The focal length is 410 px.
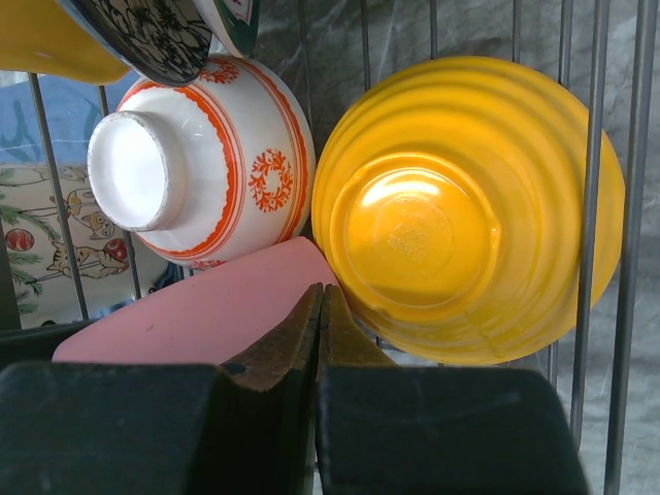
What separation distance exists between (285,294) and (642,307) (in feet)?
0.484

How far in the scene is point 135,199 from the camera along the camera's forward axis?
0.166 m

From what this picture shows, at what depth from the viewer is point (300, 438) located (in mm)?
68

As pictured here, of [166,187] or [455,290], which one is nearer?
[455,290]

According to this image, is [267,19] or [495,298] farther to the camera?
[267,19]

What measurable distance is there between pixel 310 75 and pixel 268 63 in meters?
0.027

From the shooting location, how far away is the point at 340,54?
200 millimetres

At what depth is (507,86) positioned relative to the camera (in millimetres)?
133

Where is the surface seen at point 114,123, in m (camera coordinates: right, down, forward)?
(-0.090, -0.049, 0.162)

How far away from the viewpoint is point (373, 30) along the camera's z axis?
0.626 feet

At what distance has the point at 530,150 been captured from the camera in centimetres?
12.2

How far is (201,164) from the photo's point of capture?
163mm

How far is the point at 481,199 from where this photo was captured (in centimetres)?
11.6

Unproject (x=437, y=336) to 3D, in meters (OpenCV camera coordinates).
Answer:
(0.035, 0.032, 0.144)

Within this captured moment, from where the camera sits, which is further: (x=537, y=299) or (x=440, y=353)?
(x=440, y=353)

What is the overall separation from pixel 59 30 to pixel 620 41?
0.214 m

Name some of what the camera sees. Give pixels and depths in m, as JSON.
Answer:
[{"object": "yellow bowl", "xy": [465, 206], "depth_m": 0.120}, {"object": "patterned bowl", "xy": [206, 156], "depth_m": 0.163}]

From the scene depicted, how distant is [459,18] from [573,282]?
0.395 feet
